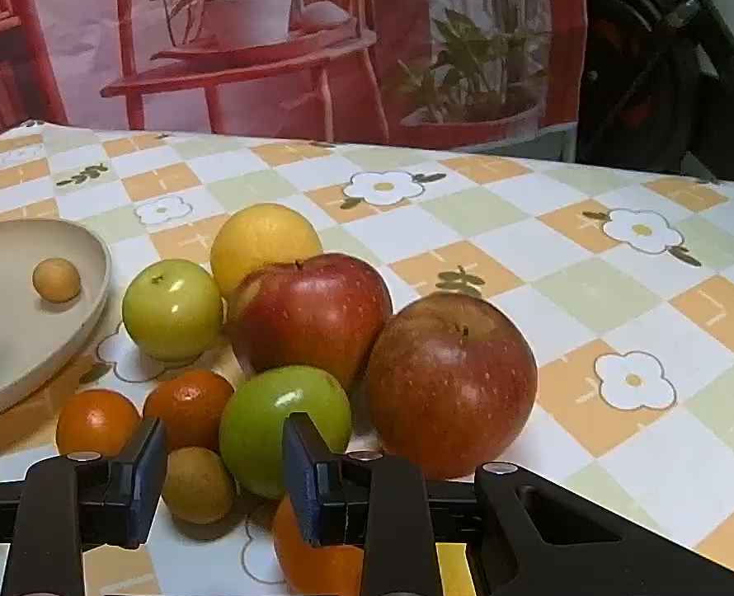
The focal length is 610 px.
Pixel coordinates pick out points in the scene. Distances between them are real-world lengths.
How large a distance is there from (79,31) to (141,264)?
0.601m

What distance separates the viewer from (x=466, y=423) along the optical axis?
193 millimetres

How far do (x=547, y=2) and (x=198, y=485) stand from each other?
117.5cm

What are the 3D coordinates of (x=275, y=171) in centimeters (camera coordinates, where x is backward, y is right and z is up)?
(-45.6, -6.8, 9.6)

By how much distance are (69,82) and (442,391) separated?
81.9cm

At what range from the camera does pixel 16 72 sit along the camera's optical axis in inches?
28.86

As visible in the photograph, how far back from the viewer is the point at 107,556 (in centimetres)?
19.5

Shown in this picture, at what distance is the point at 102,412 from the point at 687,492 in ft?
0.751

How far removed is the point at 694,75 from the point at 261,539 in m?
1.227

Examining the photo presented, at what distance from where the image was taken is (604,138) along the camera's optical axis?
1.315 meters

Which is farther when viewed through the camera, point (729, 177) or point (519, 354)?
point (729, 177)

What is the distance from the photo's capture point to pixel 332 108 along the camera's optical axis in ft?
3.320

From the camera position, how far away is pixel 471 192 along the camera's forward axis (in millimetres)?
416

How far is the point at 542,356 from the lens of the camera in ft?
0.915

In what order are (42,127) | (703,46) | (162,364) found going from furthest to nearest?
1. (703,46)
2. (42,127)
3. (162,364)

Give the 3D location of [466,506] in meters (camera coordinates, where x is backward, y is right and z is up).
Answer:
(-0.093, 0.017, -0.033)

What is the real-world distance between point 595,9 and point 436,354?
49.97 inches

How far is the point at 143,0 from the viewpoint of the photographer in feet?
2.547

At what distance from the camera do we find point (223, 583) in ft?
0.619

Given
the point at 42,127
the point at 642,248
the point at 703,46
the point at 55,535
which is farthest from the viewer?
the point at 703,46

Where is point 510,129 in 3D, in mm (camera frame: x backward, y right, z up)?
(-1209, 305, 336)

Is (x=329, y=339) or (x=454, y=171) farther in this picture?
(x=454, y=171)

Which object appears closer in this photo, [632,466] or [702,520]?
[702,520]
